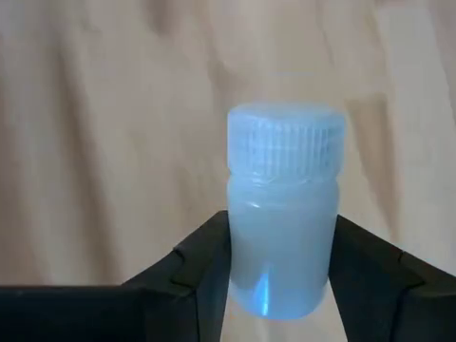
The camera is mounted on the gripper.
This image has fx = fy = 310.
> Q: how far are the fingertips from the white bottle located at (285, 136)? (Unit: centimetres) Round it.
4 cm
